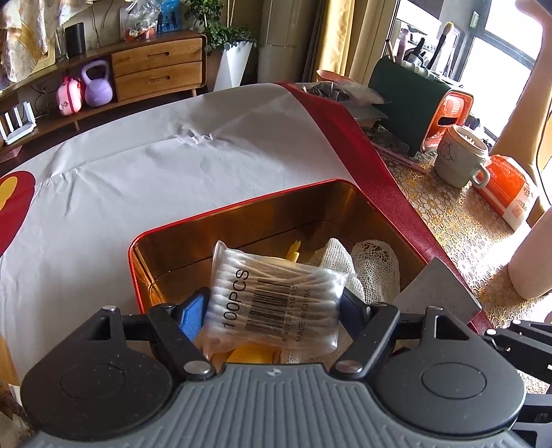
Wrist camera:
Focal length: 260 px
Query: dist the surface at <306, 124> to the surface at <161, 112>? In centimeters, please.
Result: 24.5
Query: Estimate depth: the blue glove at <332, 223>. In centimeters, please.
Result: Not found
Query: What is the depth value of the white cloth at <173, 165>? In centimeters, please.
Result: 28.8
